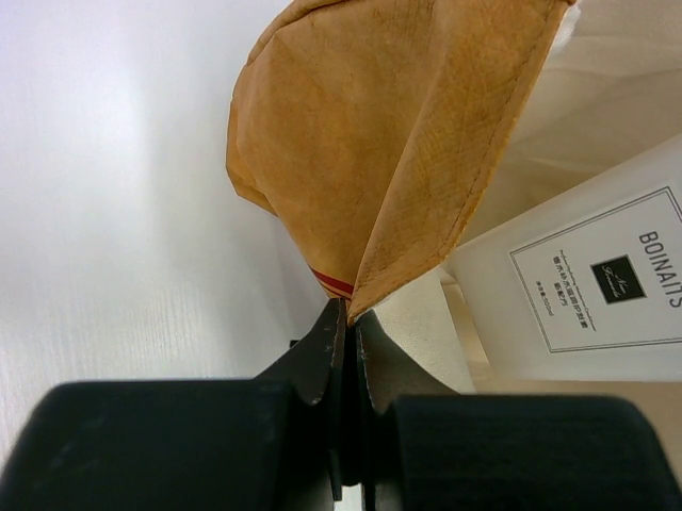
[request] Judging from the image, how far is the surface at (415, 356) from the surface at (460, 316)?
[reply] 0.056 metres
[request] How much distance separates the camera from the surface at (470, 100)?
[reply] 0.097 metres
[request] Distance between the surface at (326, 473) and the surface at (43, 127) please
[reply] 0.324 metres
[request] Depth estimate for the surface at (460, 316), please.
[reply] 0.369 metres
